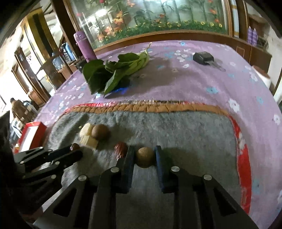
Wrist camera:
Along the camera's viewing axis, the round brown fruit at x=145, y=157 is 106 mm out.
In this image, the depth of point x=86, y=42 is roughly 398 mm.
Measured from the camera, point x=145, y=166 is 106 mm away.
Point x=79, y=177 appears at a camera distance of 64 mm.
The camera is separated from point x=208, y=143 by 111 mm.
